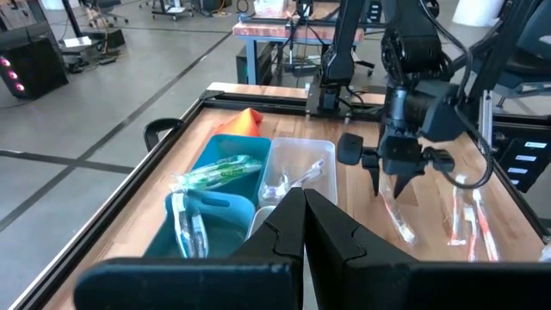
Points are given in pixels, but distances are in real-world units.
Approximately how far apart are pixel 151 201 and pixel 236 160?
0.177 meters

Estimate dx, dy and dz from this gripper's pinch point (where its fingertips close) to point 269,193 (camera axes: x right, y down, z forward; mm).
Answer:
(-22, 38, 333)

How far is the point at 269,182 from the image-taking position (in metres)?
0.499

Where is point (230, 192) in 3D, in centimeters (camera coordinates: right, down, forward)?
(-8.6, 6.5, 51.3)

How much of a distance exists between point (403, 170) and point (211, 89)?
660 millimetres

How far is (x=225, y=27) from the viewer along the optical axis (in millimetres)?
5051

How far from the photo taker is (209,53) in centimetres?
389.3

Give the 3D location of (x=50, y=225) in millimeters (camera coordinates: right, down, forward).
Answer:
(-1256, 376, 1525)

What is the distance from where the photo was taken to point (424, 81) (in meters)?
0.389

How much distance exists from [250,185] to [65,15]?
5.131m

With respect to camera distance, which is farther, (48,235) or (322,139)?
(48,235)

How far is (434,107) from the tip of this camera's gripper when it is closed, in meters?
0.318

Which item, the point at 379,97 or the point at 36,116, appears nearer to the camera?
the point at 379,97

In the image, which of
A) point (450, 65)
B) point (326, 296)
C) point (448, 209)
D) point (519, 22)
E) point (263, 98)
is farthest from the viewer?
point (263, 98)

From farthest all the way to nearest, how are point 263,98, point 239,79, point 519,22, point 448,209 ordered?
point 239,79 → point 263,98 → point 519,22 → point 448,209

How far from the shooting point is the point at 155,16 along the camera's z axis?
5523 mm

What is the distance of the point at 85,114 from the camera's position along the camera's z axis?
254.4 centimetres

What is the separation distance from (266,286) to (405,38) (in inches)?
17.47

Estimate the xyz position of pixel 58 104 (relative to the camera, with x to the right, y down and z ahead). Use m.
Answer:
(-2.156, -0.518, 2.713)

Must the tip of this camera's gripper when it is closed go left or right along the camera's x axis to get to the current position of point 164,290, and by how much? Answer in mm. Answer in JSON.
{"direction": "left", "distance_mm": 24}

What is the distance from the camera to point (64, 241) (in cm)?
143.5

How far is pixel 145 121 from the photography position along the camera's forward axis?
2.440m

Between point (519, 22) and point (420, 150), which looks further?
point (519, 22)

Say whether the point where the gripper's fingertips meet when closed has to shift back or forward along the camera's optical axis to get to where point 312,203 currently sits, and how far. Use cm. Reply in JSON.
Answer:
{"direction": "back", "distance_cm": 1.9}

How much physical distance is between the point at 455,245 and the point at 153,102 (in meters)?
2.821

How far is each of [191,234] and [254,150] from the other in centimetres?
23.3

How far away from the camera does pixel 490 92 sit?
25.85 inches
